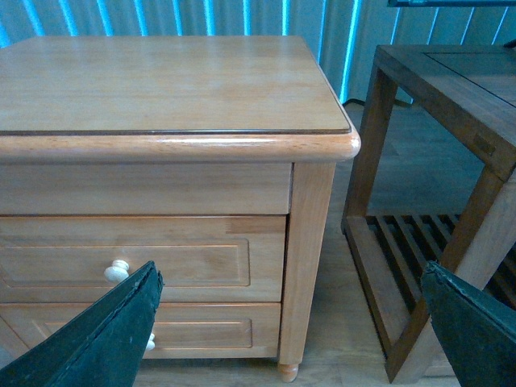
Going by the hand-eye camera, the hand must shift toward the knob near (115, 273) down.
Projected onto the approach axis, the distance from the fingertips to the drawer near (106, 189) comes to 18 centimetres.
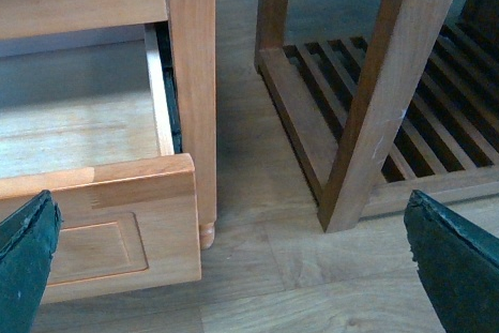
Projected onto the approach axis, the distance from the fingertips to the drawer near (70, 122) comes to 28 centimetres.
